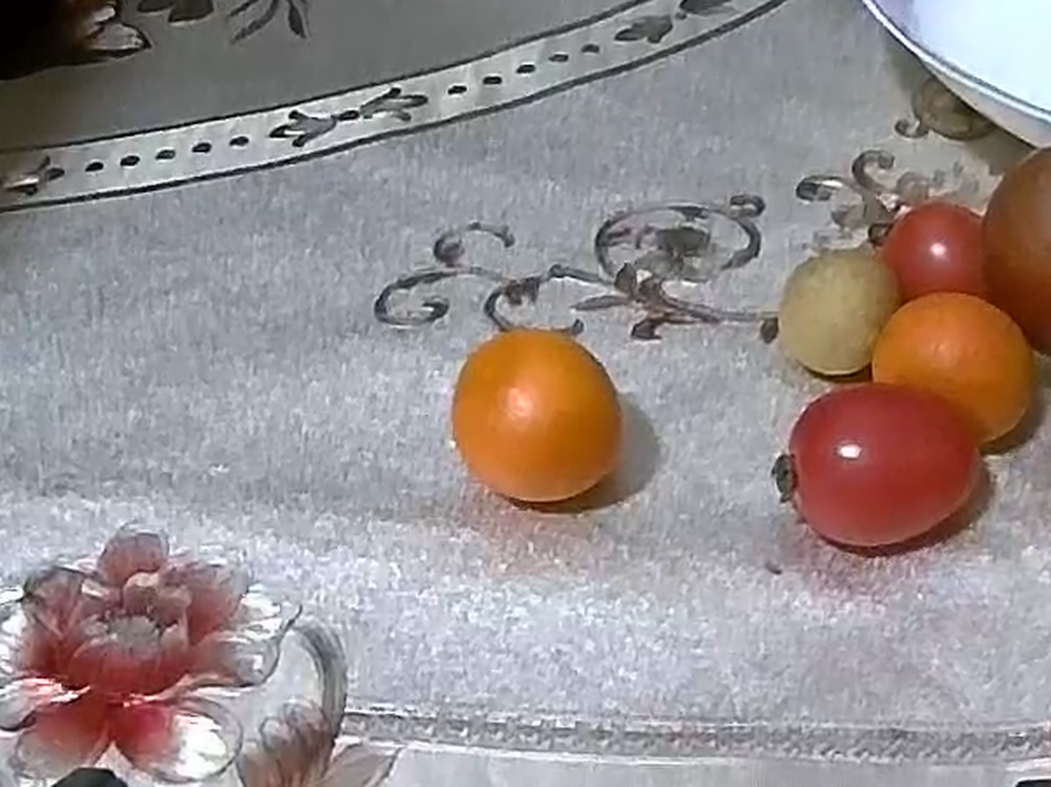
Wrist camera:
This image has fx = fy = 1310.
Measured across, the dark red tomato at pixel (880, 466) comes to 3.4 cm.
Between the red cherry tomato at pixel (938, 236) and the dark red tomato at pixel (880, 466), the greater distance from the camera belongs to the red cherry tomato.
